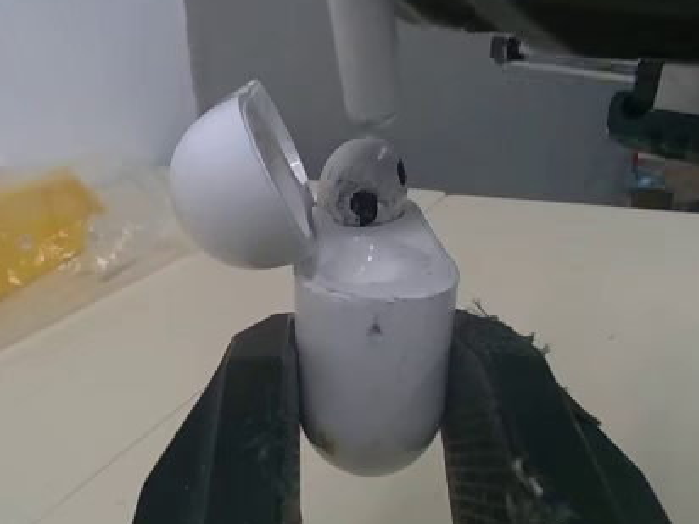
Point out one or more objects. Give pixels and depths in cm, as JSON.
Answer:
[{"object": "white earbud case", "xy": [363, 351], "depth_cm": 7.8}]

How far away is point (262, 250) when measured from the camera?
7.6 cm

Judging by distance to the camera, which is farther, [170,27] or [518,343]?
[170,27]

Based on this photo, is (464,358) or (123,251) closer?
(464,358)

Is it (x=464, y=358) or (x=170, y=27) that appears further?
(x=170, y=27)

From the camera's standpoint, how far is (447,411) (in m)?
0.086

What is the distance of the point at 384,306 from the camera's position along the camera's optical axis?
76mm

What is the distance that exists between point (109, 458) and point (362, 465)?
0.879 feet

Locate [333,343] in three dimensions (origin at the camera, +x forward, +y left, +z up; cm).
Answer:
(7.9, 0.2, -1.0)

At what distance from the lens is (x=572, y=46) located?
0.069 meters

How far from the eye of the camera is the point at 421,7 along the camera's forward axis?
0.071m

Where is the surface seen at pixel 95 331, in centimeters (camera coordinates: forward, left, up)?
(43.8, 17.2, -4.7)

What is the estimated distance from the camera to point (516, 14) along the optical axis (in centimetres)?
6.6

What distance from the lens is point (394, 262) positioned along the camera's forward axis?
79 millimetres

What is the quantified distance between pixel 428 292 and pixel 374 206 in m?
0.013

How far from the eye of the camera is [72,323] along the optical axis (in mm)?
454

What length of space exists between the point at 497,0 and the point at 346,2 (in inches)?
0.58

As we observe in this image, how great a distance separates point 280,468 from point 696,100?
8.5 centimetres
